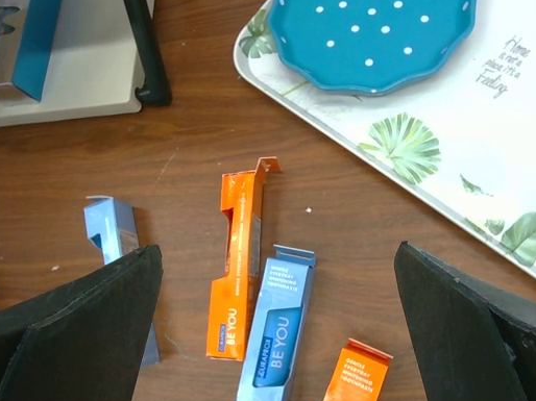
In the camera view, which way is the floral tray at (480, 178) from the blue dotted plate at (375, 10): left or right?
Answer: Right.
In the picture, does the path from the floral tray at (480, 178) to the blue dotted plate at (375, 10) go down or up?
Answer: Up.
